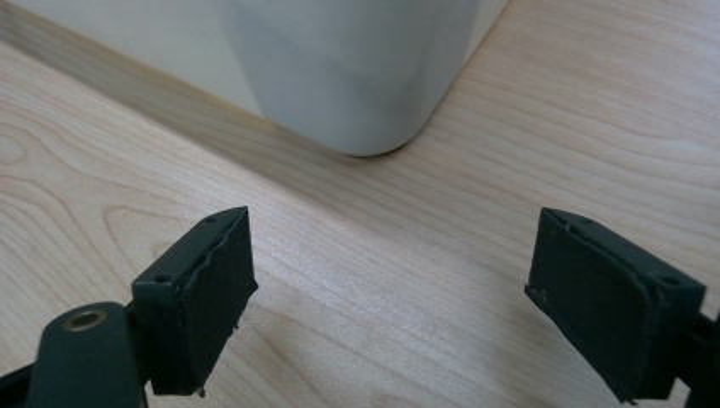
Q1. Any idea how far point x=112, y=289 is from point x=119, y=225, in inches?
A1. about 1.0 inches

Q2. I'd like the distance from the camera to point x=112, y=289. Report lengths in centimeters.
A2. about 12.0 centimeters

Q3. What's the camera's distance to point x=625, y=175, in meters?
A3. about 0.128 meters

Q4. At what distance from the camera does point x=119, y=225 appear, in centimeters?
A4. about 13.3 centimeters

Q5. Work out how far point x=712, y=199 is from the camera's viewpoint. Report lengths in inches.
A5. about 4.8 inches

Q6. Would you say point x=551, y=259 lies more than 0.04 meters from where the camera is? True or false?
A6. true

